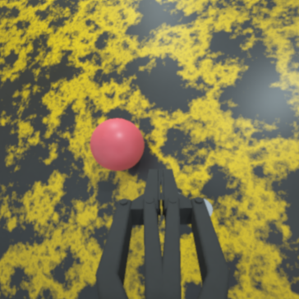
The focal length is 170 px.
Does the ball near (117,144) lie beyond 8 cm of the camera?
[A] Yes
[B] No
[A] Yes

